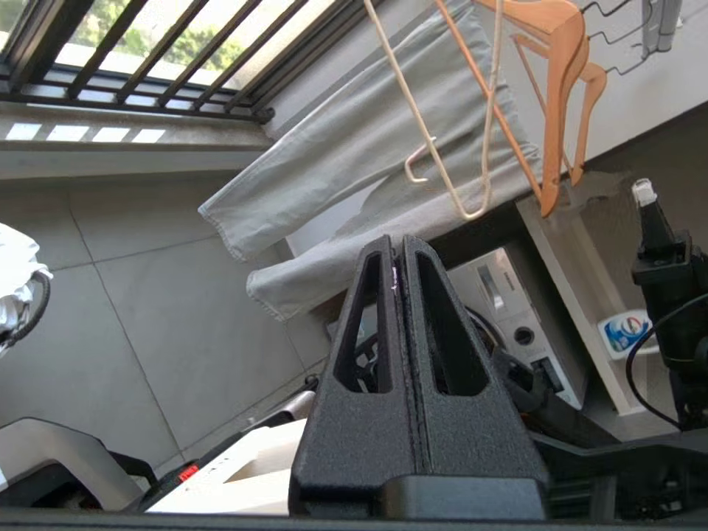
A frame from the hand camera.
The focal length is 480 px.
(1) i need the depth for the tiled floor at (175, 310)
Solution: around 1.62 m
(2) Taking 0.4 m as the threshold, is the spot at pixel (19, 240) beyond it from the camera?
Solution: yes
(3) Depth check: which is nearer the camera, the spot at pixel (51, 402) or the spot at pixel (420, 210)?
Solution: the spot at pixel (420, 210)
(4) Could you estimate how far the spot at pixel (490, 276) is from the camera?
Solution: around 1.68 m
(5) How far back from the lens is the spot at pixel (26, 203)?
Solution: around 1.37 m
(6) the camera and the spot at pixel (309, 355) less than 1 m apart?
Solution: no
